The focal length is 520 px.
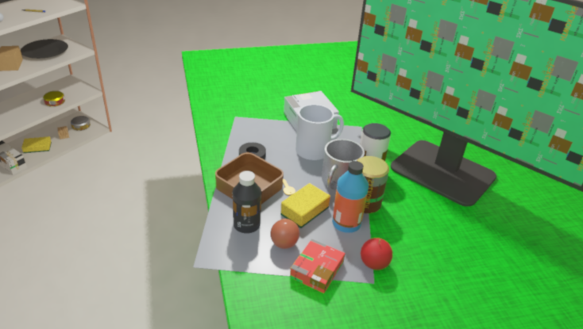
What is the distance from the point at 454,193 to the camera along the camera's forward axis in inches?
47.72

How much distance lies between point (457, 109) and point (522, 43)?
8.12 inches

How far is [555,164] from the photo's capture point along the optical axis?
1.088m

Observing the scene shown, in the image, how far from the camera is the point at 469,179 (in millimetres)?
1255

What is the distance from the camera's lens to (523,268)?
105.2 cm

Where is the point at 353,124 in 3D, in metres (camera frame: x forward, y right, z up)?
(1.437, 0.172, 0.110)

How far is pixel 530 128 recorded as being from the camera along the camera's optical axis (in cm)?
108.9

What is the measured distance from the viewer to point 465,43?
3.599ft

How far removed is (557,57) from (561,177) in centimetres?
25.9

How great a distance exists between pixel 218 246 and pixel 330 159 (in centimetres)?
31.8

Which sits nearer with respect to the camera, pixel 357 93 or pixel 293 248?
pixel 293 248

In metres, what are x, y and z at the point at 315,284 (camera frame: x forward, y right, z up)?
(0.969, 0.045, -0.224)

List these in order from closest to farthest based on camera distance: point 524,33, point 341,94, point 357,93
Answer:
point 524,33 → point 357,93 → point 341,94

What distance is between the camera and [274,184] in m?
1.164

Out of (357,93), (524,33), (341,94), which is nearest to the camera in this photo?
(524,33)

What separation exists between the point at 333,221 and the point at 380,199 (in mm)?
115

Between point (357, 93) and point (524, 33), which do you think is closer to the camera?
point (524, 33)

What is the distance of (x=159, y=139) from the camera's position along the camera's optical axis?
2417mm

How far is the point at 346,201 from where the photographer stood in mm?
1051

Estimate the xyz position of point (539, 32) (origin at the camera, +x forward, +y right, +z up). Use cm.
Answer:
(99.2, 47.0, 25.0)

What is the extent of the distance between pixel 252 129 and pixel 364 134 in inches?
13.28

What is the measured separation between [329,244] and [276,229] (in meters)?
0.123
